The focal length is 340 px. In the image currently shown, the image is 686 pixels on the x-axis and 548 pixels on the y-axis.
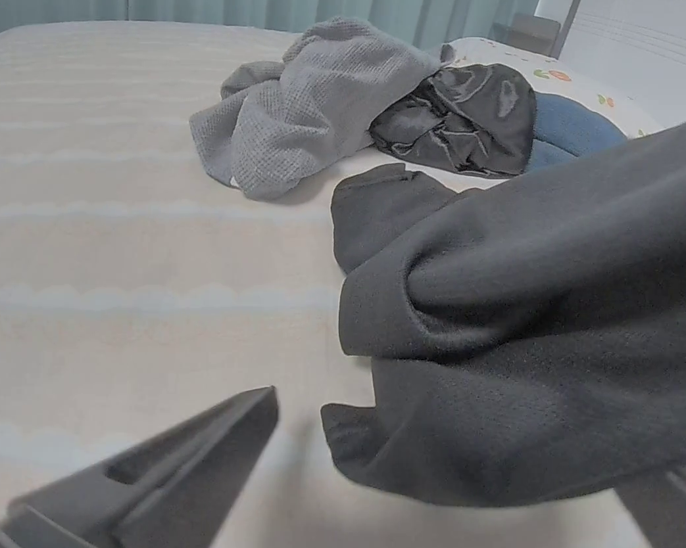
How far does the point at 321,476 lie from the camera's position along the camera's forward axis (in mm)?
122

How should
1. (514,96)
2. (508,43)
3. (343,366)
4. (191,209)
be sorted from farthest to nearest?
(508,43), (514,96), (191,209), (343,366)

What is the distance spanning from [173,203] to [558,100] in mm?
393

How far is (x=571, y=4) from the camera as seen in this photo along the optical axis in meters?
0.77

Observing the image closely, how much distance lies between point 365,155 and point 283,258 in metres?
0.17

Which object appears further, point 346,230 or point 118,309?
point 346,230

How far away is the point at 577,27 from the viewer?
772 mm

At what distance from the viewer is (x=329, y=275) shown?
0.20m

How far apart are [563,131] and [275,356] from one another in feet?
1.15

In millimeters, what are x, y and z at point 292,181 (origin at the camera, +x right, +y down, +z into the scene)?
(-36, -62, 229)

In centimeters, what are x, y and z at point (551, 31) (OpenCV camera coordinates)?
(74.6, -90.5, 90.8)

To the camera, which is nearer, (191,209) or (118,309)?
(118,309)

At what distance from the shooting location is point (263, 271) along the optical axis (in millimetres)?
194

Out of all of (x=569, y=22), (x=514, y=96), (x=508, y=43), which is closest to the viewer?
(x=514, y=96)

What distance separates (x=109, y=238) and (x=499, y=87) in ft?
1.17

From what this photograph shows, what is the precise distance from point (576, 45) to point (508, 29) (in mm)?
399

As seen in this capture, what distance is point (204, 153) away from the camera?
0.25 metres

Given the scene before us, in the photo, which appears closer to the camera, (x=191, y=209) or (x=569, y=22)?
(x=191, y=209)

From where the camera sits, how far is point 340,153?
0.943 feet

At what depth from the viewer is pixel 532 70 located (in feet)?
1.72

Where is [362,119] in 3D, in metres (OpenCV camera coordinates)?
(0.014, -0.139, 0.288)

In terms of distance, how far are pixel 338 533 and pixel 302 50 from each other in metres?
0.32

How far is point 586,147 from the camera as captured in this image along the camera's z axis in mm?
276
